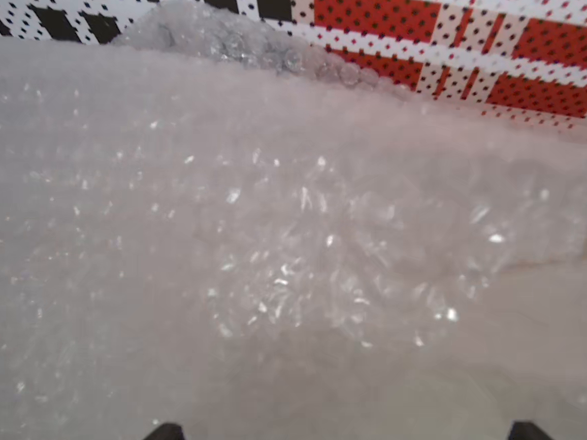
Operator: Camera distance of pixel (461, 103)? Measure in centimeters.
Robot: 23.6cm
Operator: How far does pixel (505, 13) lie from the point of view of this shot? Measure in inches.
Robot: 7.4in
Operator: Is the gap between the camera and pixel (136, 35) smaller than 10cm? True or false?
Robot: false
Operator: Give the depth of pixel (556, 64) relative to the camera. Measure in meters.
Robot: 0.198m
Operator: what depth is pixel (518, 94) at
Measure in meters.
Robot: 0.220m
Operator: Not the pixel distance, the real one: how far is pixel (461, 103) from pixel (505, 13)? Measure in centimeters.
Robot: 5.9cm
